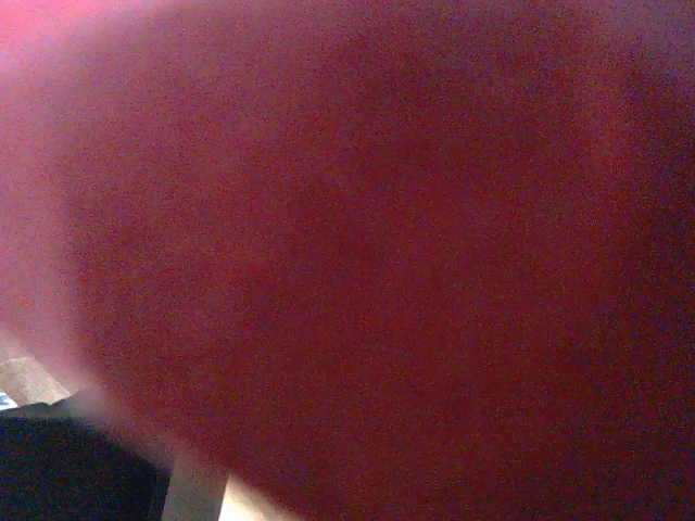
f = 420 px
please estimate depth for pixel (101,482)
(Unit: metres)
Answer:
0.061 metres, roughly.
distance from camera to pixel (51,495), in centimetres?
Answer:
It's 5.4 centimetres away.
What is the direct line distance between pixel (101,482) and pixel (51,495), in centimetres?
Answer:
Close to 0.7 centimetres.
